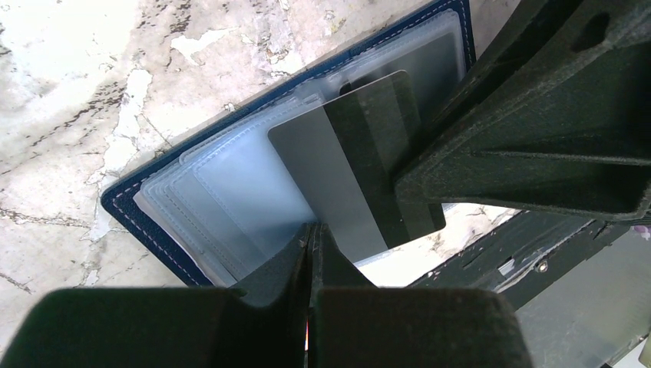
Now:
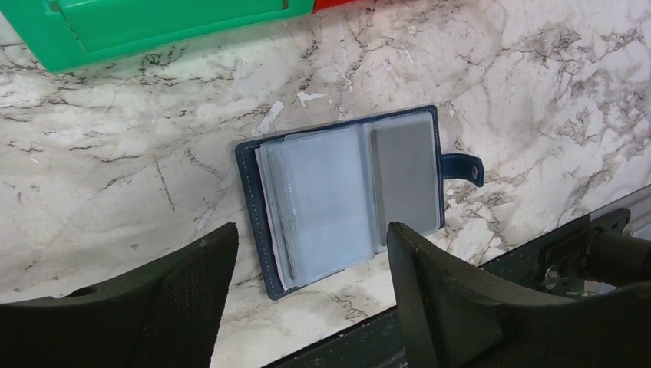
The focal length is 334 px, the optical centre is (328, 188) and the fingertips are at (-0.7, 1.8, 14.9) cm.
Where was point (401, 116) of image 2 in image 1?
[397, 37]
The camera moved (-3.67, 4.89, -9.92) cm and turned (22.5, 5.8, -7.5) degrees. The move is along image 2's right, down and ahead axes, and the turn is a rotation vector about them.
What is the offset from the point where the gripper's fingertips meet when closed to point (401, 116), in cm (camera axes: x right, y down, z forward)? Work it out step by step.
In image 1: (397, 37)
Lens distortion: small
With the camera's turn undone = (397, 37) rotated by (-22.5, -5.8, 7.5) degrees = (367, 185)
Disparity in y = 185 - 116 = 69 px
Pixels from centre = 185 - 188 = -3 px
Depth = (focal length * move down - pixels from centre * move ahead) / disparity = (334 * 4.89 - (-3) * (-9.92)) / 69 = (1633.26 - 29.76) / 69 = 1603.5 / 69 = 23.2 cm
Right of the camera = (x - centre x) * depth / focal length = (401 - 328) * 23.2 / 334 = 5.1 cm
Down from the camera = (y - centre y) * depth / focal length = (116 - 188) * 23.2 / 334 = -5.0 cm
From the fingertips = (right, down, depth) - fingertips = (5.1, -5.0, 23.2) - (-0.7, 1.8, 14.9) = (5.8, -6.8, 8.3) cm
Would the fingertips close on that exact spot? no
